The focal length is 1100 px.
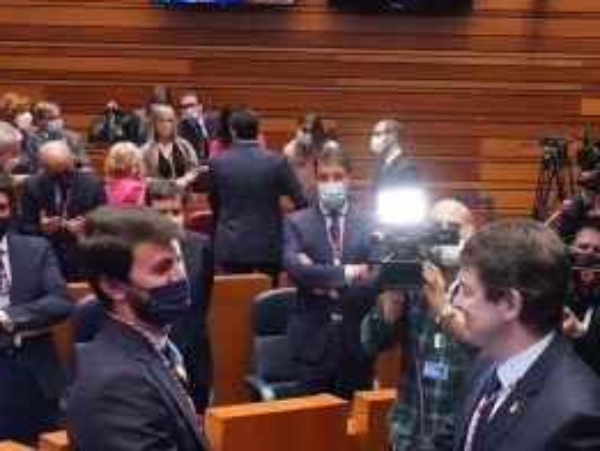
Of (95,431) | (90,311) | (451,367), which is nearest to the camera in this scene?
(95,431)

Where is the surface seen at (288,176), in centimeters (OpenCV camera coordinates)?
(-6, -26, 582)

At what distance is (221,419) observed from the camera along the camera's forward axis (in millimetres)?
3597

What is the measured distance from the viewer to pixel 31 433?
12.8 feet

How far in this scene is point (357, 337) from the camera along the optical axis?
4.50 metres

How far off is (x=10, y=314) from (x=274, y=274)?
2452 millimetres

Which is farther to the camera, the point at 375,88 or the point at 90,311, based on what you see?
the point at 375,88

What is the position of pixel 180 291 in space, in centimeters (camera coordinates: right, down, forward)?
(-25, 14, 232)

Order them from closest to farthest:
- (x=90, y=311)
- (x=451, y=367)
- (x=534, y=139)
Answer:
(x=451, y=367) → (x=90, y=311) → (x=534, y=139)

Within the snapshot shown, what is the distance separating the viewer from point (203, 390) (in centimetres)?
430

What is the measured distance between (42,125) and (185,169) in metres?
1.05

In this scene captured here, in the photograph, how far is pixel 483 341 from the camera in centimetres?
216

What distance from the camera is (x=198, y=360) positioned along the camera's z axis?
14.9ft

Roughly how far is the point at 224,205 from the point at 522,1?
4971 mm

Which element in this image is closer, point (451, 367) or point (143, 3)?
point (451, 367)

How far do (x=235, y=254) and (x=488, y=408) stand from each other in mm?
3844

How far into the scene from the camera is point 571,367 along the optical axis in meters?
2.07

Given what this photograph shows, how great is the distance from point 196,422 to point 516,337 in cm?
69

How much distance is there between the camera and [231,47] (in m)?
10.1

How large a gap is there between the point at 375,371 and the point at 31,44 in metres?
6.40

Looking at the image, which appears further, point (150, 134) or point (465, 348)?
point (150, 134)

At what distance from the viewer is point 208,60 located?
10.1m

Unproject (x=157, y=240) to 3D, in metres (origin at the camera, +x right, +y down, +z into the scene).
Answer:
(-0.30, 0.03, 2.34)
